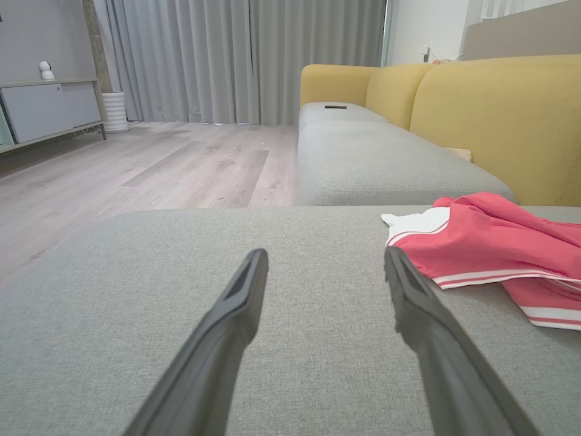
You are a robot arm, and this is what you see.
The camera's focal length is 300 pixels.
Looking from the camera, how much further away is point x=450, y=89 than point x=80, y=245? Answer in a sentence.
Answer:
The distance from the camera to point x=450, y=89 minus the distance to point x=80, y=245 comes out to 0.786m.
Tell me: point x=299, y=234 or point x=342, y=270, which is nearer the camera? Answer in a sentence.
Answer:
In this photo, of point x=299, y=234 and point x=342, y=270, the one closer to the camera is point x=342, y=270.
In terms of distance from the camera, does point x=456, y=293 exceed point x=504, y=167? Yes or no?
Answer:
No
What's the z-distance of point x=428, y=356 from the camera? Answer in a sentence.
Answer:
Measured from the camera, point x=428, y=356 is 0.067m away.
